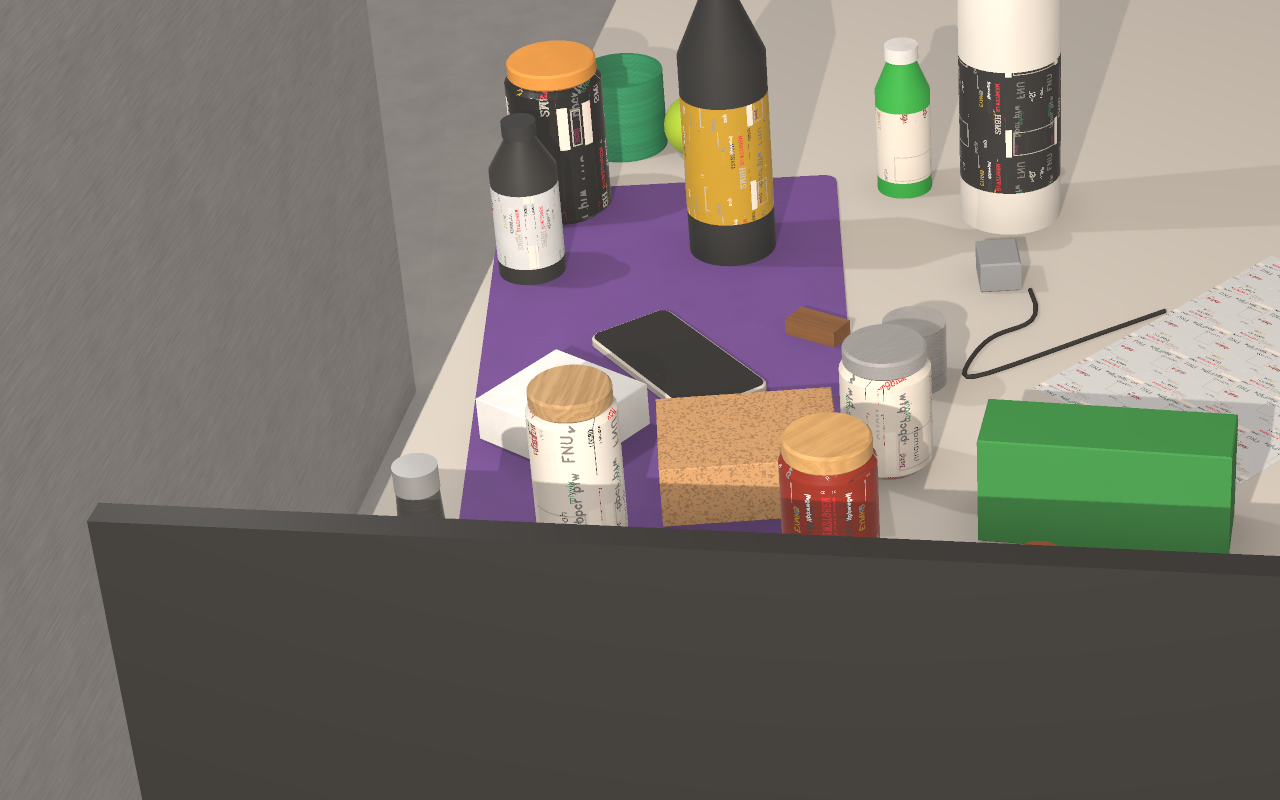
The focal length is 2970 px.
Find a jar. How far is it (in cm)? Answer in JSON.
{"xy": [575, 447], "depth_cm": 214.4}
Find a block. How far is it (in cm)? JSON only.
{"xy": [817, 326], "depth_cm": 245.1}
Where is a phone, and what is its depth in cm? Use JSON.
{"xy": [675, 358], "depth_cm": 243.4}
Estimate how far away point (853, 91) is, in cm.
287.1
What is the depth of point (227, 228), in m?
2.951
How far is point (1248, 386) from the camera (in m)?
2.352
